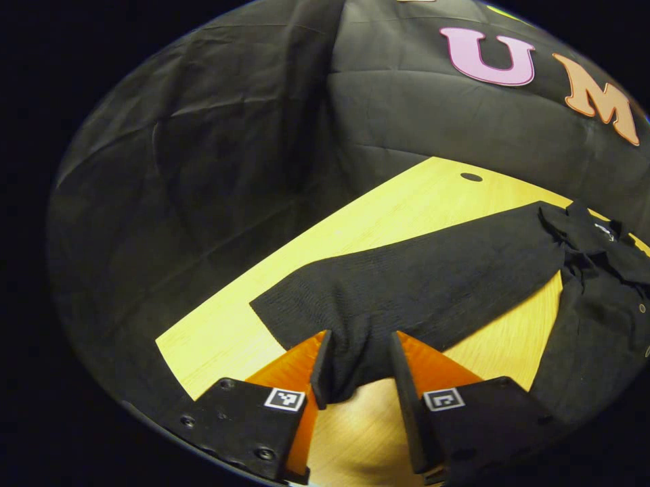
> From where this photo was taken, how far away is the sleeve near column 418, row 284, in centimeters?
roughly 15.9 cm
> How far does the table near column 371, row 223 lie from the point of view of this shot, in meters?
roughly 0.245 m
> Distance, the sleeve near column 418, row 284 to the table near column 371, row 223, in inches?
roughly 4.3 in
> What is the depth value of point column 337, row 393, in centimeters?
roughly 9.8 cm
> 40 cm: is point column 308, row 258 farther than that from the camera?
no
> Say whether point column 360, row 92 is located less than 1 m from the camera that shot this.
yes
